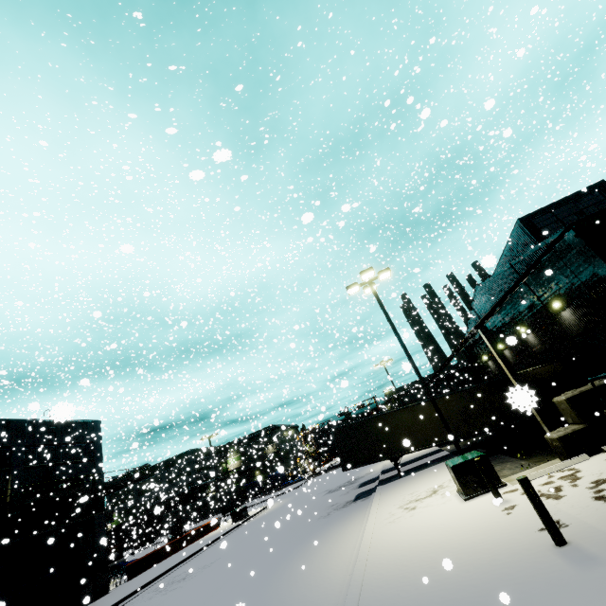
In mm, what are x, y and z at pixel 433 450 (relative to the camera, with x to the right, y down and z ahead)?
(11239, 12710, 26156)

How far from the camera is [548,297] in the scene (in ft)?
57.8

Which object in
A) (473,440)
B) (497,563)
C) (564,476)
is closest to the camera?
(497,563)

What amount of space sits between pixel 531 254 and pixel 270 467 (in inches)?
2981

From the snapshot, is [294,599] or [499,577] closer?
[499,577]

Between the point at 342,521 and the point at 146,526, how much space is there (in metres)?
72.1

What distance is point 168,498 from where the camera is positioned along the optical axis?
70.1 meters

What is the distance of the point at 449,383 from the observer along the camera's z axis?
76.6m

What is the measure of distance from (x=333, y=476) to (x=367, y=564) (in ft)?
127

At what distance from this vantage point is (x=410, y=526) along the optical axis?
9.94 m

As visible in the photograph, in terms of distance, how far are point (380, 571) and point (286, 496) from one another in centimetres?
4001

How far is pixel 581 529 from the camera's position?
235 inches

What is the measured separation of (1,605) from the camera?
18.7 ft

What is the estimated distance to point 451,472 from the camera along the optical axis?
36.7 ft

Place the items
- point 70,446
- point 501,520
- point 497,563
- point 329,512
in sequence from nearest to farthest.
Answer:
point 497,563 < point 501,520 < point 329,512 < point 70,446

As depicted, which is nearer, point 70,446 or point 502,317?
point 502,317

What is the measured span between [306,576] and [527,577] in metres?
7.66

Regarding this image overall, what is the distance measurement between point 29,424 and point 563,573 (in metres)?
38.4

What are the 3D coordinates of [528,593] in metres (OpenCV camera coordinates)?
(3.59, 4.62, 4.82)

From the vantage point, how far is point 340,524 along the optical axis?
49.9ft

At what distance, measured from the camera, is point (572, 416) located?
11.0m

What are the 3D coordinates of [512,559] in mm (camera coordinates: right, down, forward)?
(4091, 4996, 5910)

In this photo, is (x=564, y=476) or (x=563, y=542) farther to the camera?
(x=564, y=476)
